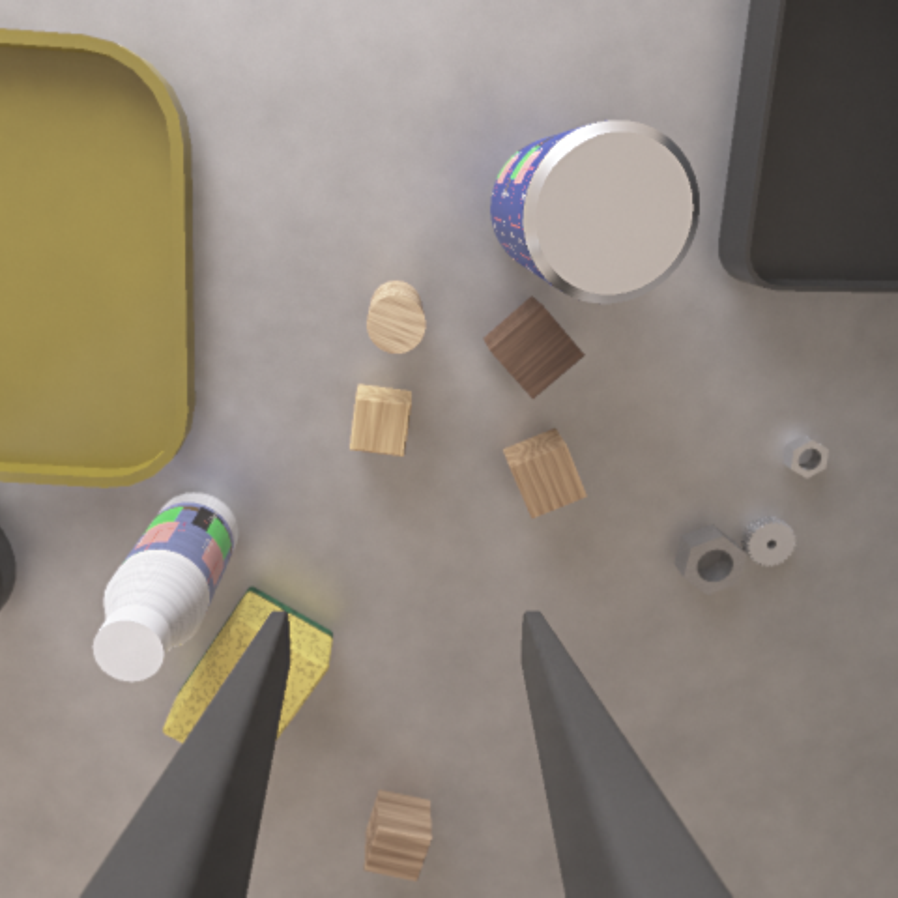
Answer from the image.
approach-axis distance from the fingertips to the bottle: 7 in.
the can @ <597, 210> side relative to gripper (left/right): Right.
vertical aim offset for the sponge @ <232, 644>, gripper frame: Down: 6 in.
